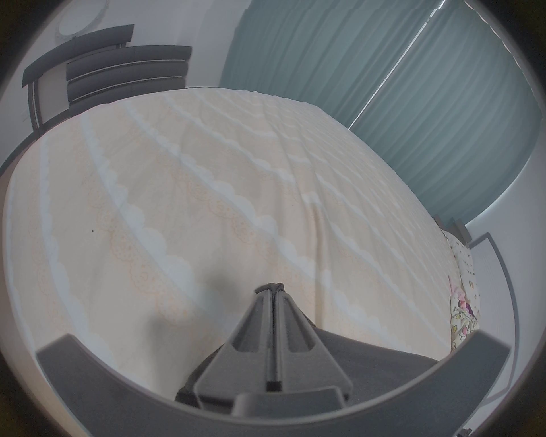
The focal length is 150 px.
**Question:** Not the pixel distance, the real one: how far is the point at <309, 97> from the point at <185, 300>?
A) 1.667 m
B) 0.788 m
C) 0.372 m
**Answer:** A

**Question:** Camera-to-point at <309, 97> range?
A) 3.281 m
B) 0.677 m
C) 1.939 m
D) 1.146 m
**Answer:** D

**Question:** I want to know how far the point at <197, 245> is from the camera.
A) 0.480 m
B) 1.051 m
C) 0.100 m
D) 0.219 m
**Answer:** C

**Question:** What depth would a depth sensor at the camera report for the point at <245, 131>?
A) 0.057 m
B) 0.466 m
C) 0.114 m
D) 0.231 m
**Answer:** D

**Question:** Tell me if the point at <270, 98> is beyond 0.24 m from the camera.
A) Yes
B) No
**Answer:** A

